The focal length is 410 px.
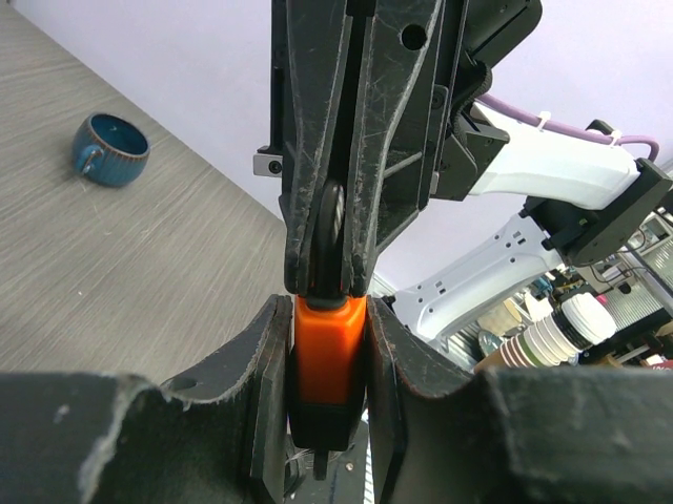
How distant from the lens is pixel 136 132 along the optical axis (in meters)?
0.555

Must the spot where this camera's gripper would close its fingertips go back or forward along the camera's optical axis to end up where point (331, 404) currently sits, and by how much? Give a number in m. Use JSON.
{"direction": "back", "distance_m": 0.034}

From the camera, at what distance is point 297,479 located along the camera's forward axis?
1.466 ft

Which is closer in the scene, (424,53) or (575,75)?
(424,53)

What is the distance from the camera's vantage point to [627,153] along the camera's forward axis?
1.245ft

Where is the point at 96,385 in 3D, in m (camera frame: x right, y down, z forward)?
(-0.020, 0.011, 0.033)

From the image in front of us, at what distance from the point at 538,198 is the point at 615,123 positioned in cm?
35.1

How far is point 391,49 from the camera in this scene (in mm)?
107

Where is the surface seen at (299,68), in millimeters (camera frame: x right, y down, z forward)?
(-10, -48, 107)

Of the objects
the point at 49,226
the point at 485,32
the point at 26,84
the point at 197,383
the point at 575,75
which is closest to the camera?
the point at 197,383

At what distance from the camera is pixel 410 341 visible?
3.91 inches

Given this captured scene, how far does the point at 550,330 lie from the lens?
2.524 ft

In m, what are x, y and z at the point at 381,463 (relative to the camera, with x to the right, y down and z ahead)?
(0.009, 0.044, 0.087)

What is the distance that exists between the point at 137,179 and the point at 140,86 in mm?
232

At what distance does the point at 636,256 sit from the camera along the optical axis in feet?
2.838

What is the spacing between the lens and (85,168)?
49.3 centimetres

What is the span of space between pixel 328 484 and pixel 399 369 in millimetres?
463

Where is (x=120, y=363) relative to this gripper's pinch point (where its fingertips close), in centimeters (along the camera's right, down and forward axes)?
(-21.1, 9.0, 25.4)

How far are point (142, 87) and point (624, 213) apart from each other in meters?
0.739

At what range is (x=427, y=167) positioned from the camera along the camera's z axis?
15.3 cm

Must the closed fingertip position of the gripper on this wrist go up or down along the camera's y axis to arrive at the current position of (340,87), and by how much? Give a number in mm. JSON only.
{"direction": "up", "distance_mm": 62}

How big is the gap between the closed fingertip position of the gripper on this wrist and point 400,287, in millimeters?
771

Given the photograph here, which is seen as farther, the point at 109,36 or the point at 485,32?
the point at 109,36

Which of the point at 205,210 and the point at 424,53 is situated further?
the point at 205,210

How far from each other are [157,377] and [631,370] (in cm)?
45.2

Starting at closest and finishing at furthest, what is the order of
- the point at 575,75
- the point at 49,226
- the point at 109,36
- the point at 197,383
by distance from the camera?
the point at 197,383 → the point at 49,226 → the point at 575,75 → the point at 109,36

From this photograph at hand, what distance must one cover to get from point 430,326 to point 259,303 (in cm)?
24.2
